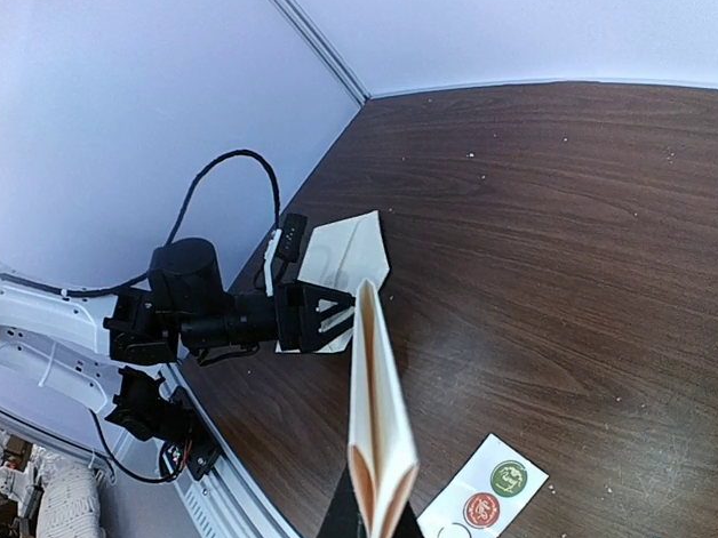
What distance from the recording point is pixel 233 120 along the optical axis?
2.301 ft

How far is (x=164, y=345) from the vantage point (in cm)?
36.8

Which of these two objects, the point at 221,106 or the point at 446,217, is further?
the point at 221,106

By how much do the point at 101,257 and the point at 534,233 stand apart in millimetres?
676

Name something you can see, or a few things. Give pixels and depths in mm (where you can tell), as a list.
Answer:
- folded sheet (375, 407)
- envelope (351, 255): 554 mm

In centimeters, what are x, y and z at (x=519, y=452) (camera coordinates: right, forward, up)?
(13.5, 28.4, -15.6)

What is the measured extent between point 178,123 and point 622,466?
2.604 ft

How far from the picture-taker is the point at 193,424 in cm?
53.3

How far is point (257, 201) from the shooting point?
76.6cm

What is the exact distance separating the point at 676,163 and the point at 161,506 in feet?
2.788

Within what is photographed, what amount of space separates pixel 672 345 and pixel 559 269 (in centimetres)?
14.0

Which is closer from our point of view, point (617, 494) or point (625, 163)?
point (617, 494)

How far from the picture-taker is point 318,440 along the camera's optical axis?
0.410 metres

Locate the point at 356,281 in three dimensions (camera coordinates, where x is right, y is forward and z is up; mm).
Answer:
(-4, 517, -17)

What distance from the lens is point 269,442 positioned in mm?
448

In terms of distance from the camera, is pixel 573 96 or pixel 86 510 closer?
pixel 573 96

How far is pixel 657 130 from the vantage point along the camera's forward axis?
1.151 feet

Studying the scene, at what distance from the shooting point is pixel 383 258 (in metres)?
0.512
